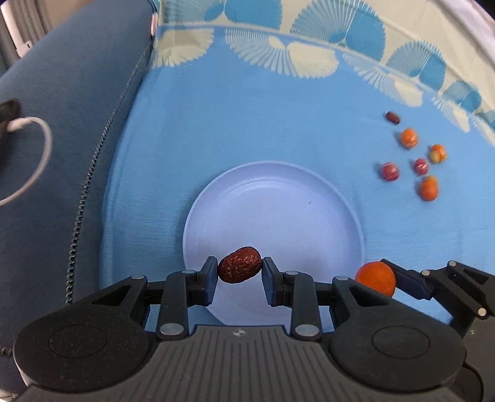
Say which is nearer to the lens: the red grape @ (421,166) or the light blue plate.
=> Looks like the light blue plate.
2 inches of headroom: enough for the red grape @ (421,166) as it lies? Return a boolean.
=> true
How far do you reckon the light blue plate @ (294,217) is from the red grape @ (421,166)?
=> It comes to 11 inches.
